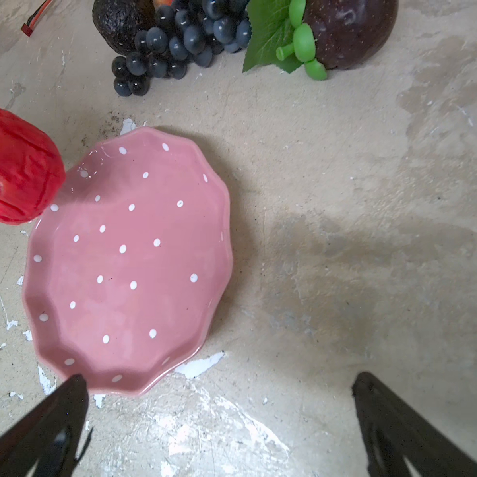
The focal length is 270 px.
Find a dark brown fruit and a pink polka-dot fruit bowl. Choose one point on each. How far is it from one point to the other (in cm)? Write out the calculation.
Dark brown fruit: pixel (350, 32), depth ≈ 16.4 cm
Pink polka-dot fruit bowl: pixel (130, 265), depth ≈ 21.8 cm
Difference in the image plane ≈ 20.6 cm
Depth difference = 21.8 - 16.4 = 5.4 cm
Distance = √(difference in the image plane² + depth difference²) = √(20.6² + 5.4²) = 21.3 cm
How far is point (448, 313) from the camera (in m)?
0.148
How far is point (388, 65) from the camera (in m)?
0.193
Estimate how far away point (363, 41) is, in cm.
16.6
